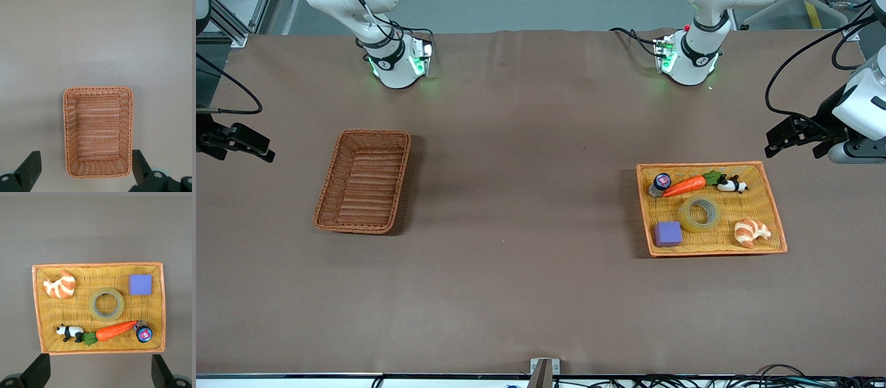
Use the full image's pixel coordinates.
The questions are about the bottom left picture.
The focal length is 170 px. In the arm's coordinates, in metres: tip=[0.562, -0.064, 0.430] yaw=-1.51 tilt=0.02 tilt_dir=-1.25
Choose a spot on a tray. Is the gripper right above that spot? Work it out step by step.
Tray: pixel (79, 313)
Going straight down, the gripper lands at: (106, 307)
Error right in the picture ~ -0.091 m
Error up in the picture ~ -0.018 m
Picture right, in the arm's axes = (cos(yaw), sin(yaw)) = (cos(-1.51), sin(-1.51)) = (0.061, -0.998)
Picture up, in the arm's axes = (-sin(yaw), cos(yaw)) = (0.998, 0.061)
Move = error right * picture right + error up * picture up = -0.091 * (0.061, -0.998) + (-0.018) * (0.998, 0.061) = (-0.024, 0.090) m
Target = tip + move = (0.562, -0.064) + (-0.024, 0.090) = (0.538, 0.026) m
Distance to move = sqrt((-0.024)**2 + 0.090**2) = 0.093 m
Lined up (within 0.02 m)? 0.093 >= 0.02, so no
